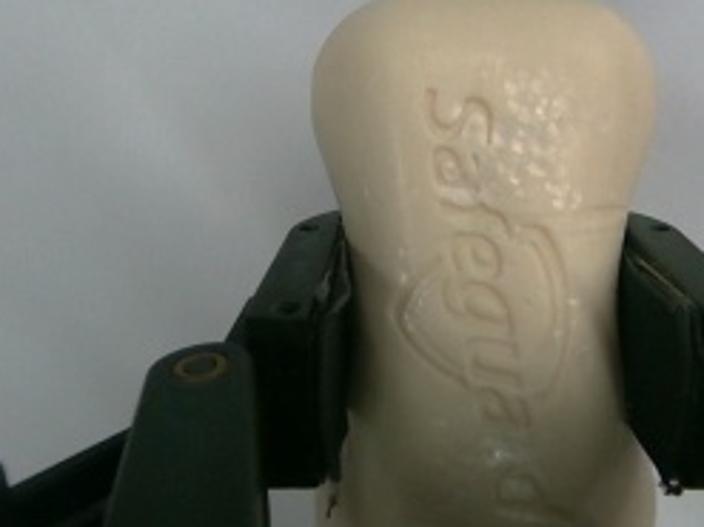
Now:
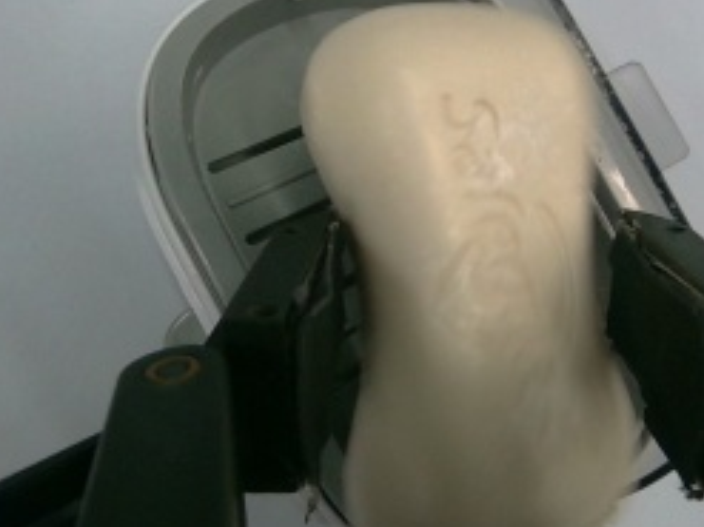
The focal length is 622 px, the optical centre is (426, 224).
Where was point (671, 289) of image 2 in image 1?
on the gripper
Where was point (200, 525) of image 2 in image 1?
on the gripper
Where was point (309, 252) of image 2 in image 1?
on the gripper
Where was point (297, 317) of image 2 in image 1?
on the gripper
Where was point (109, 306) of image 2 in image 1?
out of view
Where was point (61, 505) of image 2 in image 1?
on the gripper
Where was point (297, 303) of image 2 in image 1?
on the gripper
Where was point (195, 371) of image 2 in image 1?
on the gripper
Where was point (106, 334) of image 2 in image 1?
out of view
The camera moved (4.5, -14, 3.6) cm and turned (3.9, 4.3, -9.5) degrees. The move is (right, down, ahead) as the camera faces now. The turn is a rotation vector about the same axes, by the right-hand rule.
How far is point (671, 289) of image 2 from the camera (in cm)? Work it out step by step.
In image 1: it moves with the camera, so can't triangulate
Depth by eye ≈ 7.8 cm
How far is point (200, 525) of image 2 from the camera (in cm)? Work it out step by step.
In image 1: it moves with the camera, so can't triangulate
Depth by eye ≈ 4.7 cm
